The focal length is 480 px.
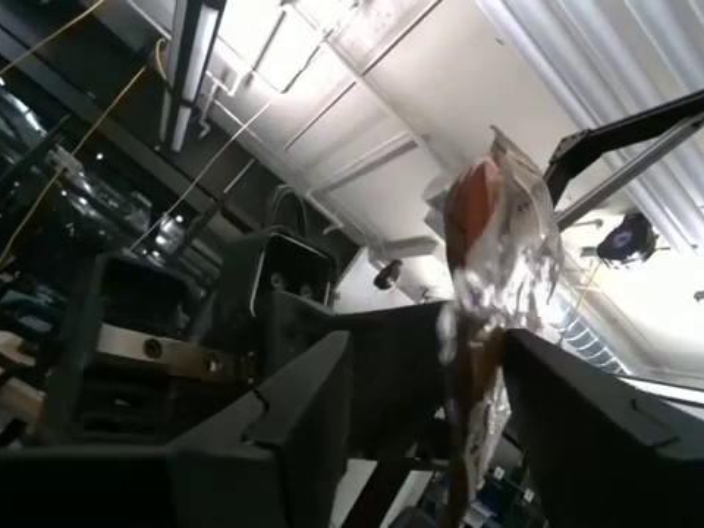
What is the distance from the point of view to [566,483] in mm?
75

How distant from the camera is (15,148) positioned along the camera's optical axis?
4343 millimetres

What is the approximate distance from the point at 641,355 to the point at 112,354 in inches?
164.25

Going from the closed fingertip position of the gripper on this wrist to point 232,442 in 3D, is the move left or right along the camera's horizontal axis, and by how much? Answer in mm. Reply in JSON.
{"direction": "left", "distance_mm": 34}

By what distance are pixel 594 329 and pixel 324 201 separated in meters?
2.936

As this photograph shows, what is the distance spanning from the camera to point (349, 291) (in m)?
5.215

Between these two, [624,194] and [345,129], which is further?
[345,129]

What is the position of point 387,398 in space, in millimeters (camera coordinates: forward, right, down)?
(152, 12, 43)

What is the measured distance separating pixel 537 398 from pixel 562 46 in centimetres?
181.3

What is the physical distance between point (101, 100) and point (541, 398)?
5397mm

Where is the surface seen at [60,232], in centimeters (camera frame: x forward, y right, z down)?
(440.8, -256.3, -27.8)

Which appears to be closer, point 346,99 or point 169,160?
point 346,99

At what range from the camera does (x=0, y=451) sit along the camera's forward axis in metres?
0.038

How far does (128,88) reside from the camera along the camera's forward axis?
4.766 metres

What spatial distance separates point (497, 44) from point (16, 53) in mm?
4291

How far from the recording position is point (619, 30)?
146.6 centimetres

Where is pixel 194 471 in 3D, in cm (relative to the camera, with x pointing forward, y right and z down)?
(3.8, -1.2, 1.6)

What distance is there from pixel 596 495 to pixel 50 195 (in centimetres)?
515.5

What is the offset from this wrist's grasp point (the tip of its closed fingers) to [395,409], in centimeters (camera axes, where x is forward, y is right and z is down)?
(4.7, -0.5, 2.8)

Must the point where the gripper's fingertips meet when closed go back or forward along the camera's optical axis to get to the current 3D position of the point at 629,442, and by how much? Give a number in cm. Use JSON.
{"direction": "back", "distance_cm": 5.0}

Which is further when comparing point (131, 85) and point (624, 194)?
point (131, 85)

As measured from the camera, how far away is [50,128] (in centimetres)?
447.7

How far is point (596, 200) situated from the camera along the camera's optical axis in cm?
67.5

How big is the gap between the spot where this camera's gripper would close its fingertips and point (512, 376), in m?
0.018

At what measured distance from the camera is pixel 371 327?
0.539 ft

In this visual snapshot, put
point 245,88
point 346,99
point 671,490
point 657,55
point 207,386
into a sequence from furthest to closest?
1. point 245,88
2. point 346,99
3. point 657,55
4. point 207,386
5. point 671,490

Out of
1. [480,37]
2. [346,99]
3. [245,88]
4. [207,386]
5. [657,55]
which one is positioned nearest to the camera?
[207,386]
